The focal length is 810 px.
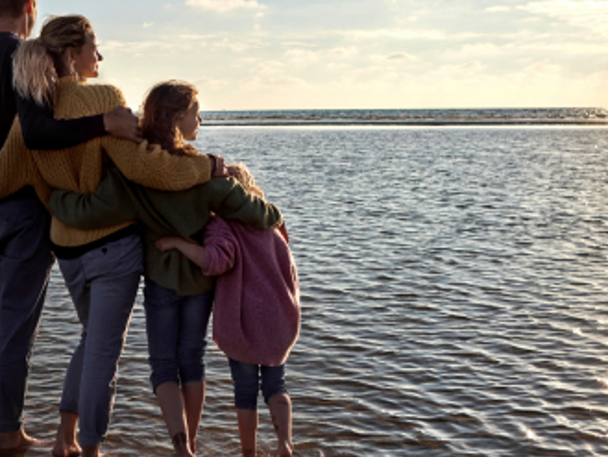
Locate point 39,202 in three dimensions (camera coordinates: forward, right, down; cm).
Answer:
(401, -133, -13)

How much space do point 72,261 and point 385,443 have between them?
80.6 inches

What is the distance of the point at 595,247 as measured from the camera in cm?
1131

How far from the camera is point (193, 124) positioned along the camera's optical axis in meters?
3.92

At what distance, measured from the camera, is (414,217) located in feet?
47.6

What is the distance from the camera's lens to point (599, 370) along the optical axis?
5.95m

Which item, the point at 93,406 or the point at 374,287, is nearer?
the point at 93,406

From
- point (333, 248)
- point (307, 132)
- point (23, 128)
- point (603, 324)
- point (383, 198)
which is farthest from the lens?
point (307, 132)

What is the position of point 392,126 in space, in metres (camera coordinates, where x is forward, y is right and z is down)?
(76.44, 8.21, -9.50)

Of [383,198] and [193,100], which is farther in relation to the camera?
[383,198]

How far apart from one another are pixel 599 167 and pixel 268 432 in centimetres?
2481

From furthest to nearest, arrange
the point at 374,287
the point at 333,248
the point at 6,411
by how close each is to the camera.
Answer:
the point at 333,248 → the point at 374,287 → the point at 6,411

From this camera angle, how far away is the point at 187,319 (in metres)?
4.01

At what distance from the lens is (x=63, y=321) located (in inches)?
287

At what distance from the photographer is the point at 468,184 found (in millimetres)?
20970

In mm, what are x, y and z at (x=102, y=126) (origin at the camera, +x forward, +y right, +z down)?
(3644, -916, -462)

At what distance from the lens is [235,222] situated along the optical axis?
160 inches

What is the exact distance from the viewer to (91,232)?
149 inches

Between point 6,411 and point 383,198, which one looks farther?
point 383,198

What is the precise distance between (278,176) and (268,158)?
9834 mm

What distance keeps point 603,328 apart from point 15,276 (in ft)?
16.7

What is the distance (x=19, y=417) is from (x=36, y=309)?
2.10 feet

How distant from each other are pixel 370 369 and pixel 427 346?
2.46 feet
